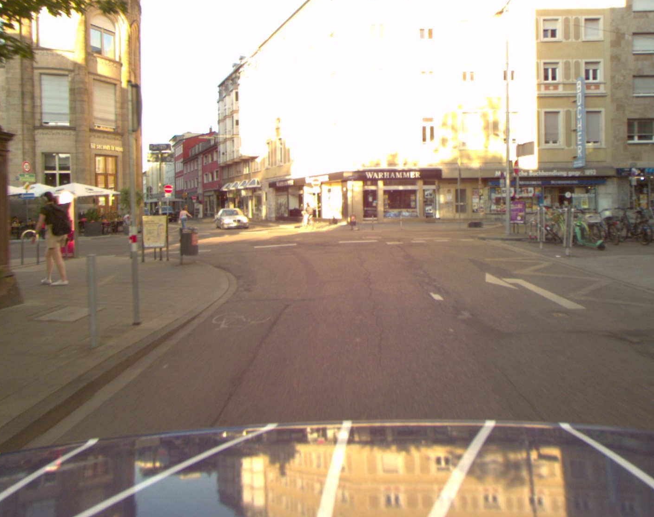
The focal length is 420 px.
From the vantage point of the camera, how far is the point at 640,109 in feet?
87.6

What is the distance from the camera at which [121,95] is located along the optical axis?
4.94 metres

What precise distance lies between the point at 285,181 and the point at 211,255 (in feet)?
75.4

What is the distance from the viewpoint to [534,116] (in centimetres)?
2719

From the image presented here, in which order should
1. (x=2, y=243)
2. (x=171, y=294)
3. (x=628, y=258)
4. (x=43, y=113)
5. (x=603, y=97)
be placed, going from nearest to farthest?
(x=2, y=243) < (x=171, y=294) < (x=628, y=258) < (x=603, y=97) < (x=43, y=113)

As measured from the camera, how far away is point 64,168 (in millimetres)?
30971

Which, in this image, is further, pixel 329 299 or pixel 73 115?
pixel 73 115

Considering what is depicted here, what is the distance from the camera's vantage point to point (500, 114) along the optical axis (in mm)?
27262

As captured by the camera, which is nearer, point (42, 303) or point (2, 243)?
point (2, 243)

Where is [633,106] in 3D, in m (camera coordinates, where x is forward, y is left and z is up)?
(26.67, -20.88, 10.31)

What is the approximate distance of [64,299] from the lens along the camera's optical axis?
7.61 m

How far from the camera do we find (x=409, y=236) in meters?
18.8

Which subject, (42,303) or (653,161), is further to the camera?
(653,161)

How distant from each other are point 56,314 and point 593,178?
30909mm

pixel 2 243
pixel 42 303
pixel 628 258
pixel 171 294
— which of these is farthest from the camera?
pixel 628 258

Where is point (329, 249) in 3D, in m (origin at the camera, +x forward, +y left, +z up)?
(14.24, -0.15, 0.33)

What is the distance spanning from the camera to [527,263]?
10319mm

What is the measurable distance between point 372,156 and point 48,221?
22.8 metres

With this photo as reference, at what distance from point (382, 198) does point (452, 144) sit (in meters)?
6.02

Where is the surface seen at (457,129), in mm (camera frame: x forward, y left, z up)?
(27559, -8948, 8738)

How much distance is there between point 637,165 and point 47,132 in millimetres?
40430

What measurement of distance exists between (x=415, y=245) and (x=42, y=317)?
11.3 m

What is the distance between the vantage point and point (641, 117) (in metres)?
26.8
